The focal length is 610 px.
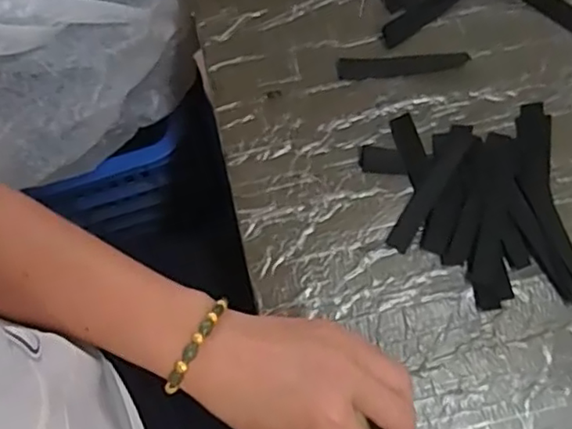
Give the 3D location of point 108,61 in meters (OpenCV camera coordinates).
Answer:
(-0.136, -0.117, 0.478)

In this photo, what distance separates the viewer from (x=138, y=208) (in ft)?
2.445

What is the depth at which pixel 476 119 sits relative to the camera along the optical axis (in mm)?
413

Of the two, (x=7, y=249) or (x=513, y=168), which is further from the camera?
(x=513, y=168)

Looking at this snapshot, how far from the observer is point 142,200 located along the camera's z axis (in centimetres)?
73.7

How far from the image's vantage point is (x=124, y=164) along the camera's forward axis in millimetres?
627

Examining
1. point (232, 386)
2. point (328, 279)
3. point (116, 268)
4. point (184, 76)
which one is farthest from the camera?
point (184, 76)

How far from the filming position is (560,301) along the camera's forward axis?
384 mm

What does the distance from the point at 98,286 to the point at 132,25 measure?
9.02 inches

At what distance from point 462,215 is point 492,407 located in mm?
122

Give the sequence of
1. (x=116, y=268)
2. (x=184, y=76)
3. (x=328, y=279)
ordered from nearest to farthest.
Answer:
1. (x=116, y=268)
2. (x=328, y=279)
3. (x=184, y=76)

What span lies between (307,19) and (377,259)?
18.0cm

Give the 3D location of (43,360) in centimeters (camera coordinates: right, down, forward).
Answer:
(-10.4, 6.3, 27.0)

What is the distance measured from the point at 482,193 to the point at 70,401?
274 mm

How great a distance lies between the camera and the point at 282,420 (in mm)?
319

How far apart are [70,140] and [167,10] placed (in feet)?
0.420

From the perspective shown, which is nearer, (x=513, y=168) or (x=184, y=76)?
(x=513, y=168)

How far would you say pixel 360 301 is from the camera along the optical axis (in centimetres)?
38.9

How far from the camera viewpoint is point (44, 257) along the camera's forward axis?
34.9 centimetres

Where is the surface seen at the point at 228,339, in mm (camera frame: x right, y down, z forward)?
(-31, 68, 331)

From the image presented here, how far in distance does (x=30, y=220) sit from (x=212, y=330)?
0.404 ft

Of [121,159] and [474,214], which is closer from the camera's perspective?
[474,214]

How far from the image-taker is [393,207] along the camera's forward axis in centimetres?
40.0
